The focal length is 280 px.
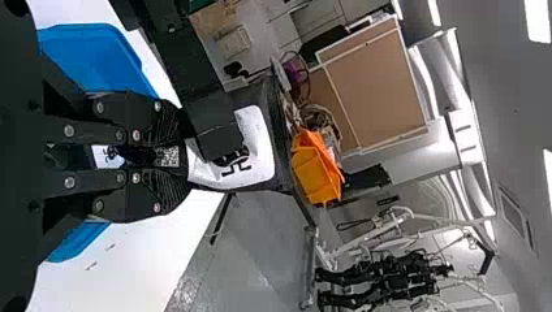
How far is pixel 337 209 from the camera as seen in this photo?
4.86 m

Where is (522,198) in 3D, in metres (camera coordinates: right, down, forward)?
(3.374, 0.605, 3.892)

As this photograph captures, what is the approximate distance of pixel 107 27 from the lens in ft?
1.48

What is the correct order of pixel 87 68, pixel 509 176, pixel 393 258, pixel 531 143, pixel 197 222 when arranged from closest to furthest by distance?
pixel 87 68, pixel 197 222, pixel 393 258, pixel 531 143, pixel 509 176

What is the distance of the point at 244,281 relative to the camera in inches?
79.89

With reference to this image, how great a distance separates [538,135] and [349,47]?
2.35m

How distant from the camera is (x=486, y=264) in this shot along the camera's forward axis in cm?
256.6

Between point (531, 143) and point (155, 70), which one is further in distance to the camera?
point (531, 143)

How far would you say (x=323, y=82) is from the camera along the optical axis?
3506 mm

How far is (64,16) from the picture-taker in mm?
469

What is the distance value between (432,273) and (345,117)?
199.3 centimetres

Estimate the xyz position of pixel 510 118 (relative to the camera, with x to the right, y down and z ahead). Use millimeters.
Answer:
(2932, -457, 3553)

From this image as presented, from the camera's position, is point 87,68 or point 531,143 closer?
point 87,68

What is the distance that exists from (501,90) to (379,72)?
1.62 m

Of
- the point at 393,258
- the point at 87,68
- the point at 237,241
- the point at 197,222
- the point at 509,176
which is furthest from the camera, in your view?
the point at 509,176

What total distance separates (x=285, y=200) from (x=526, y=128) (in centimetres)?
297.2

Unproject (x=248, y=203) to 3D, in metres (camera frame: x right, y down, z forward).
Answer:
(-0.282, 0.431, 2.506)

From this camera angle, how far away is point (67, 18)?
0.47 m

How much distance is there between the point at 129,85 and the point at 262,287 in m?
2.06

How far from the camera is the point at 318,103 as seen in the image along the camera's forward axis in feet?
11.86

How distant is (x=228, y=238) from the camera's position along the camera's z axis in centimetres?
205.9

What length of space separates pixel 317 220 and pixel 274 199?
1573 millimetres

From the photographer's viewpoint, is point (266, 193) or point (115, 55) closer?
point (115, 55)
